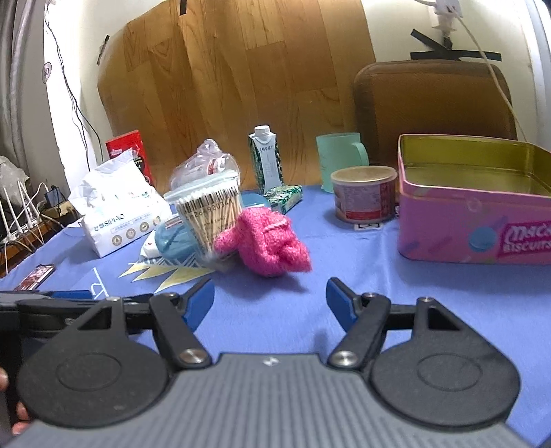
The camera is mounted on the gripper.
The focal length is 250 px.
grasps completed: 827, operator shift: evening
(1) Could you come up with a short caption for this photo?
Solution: Gripper facing a cluttered blue table
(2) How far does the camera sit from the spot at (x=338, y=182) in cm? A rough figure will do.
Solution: 30 centimetres
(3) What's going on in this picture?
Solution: A black gripper reaches over a table covered in blue cloth, where a pink object, a tissue box, a mug, tubs and a large pink-purple bin are set out.
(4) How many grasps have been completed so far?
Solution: So far, 827 grasps have been completed.
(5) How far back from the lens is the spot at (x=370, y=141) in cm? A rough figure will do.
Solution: 46 centimetres
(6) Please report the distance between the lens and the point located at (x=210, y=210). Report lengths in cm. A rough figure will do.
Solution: 26 centimetres
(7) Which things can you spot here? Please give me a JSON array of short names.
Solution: ["black gripper", "blue tablecloth", "pink object", "tissue box", "green mug", "round tub with lid", "clear plastic bag", "carton", "pink-purple bin", "wooden board"]
